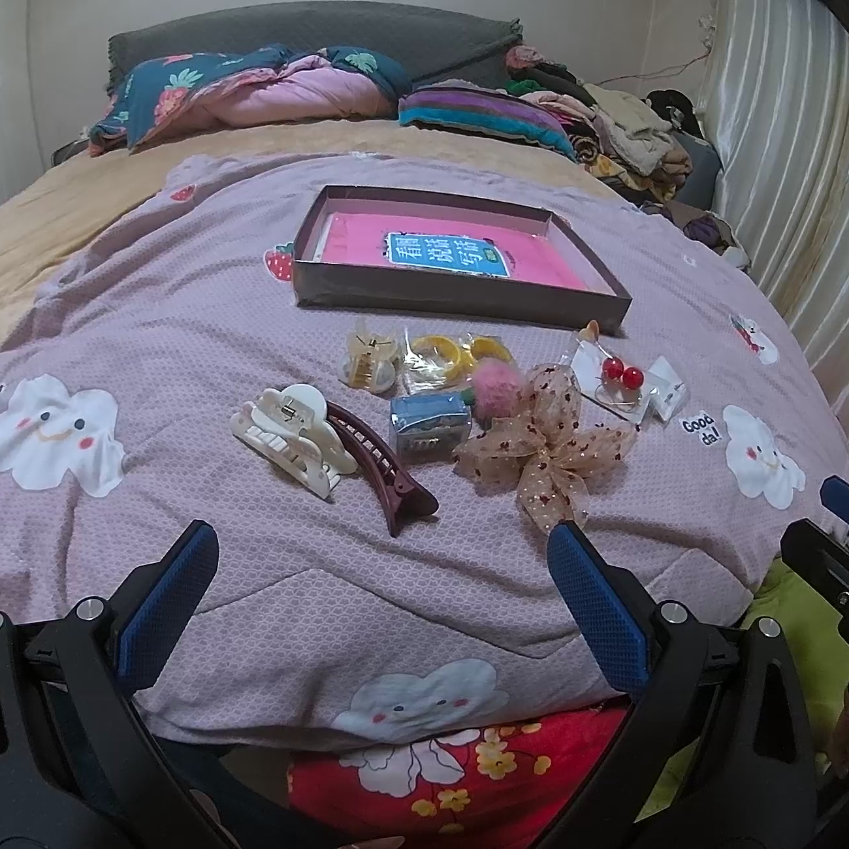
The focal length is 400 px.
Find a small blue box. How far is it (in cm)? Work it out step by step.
Position in the image: (432, 422)
Opposite edges: (391, 426), (471, 423)
Size in the image = sqrt((471 - 391)^2 + (426 - 423)^2) = 80 px
True size: about 4.6 cm
Depth = focal length * true size / size in the image = 400 * 4.6 / 80 = 23.0 cm
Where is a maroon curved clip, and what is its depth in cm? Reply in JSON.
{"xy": [403, 499], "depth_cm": 19.0}
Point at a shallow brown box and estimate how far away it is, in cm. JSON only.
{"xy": [381, 284], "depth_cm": 30.4}
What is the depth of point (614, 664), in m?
0.063
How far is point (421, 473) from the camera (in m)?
0.221
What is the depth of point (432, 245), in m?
0.405
